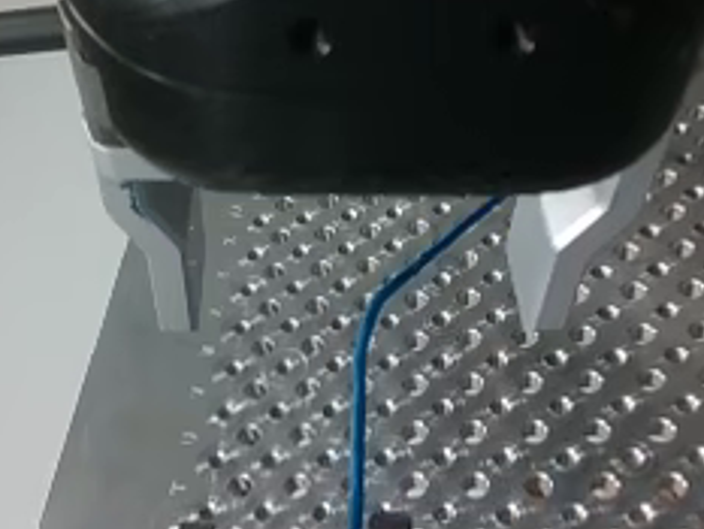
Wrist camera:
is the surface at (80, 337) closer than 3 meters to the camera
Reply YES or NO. YES
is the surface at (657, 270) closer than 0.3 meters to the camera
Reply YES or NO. NO
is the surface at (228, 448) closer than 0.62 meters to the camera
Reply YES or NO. YES
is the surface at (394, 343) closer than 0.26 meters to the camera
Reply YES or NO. NO
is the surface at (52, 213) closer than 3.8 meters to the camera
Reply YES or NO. YES
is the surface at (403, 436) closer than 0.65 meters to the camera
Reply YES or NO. YES
